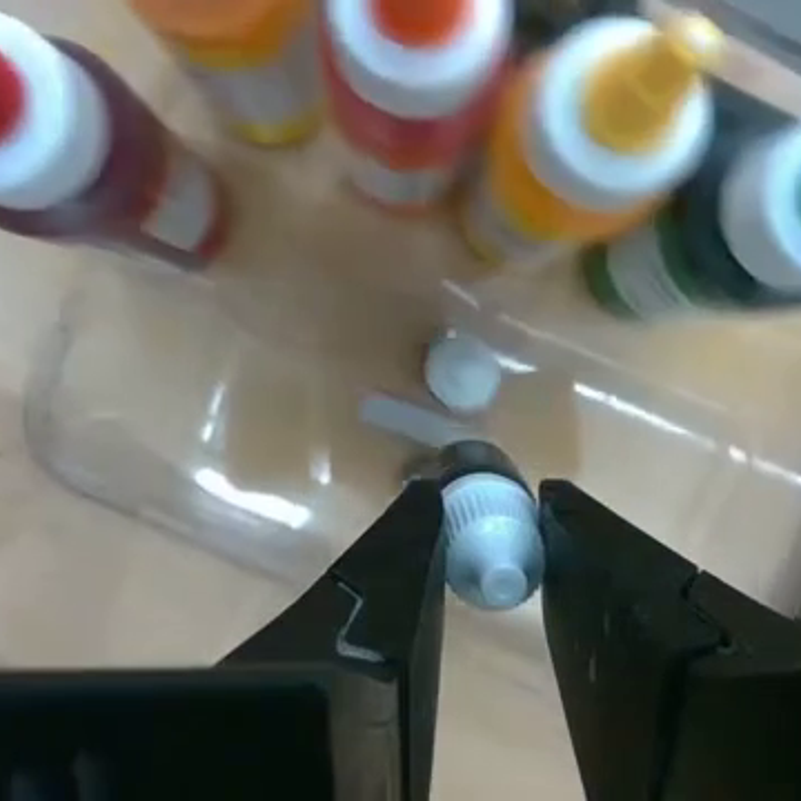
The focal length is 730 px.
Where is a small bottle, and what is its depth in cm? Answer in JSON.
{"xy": [417, 52], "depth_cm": 10.8}
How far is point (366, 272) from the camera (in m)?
0.210
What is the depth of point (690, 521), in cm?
22.1
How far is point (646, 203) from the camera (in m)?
0.125
